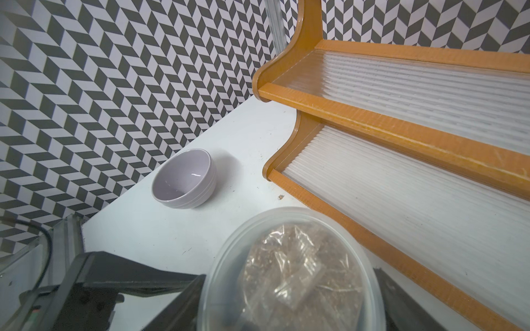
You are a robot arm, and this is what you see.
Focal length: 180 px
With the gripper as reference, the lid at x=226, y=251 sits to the left.
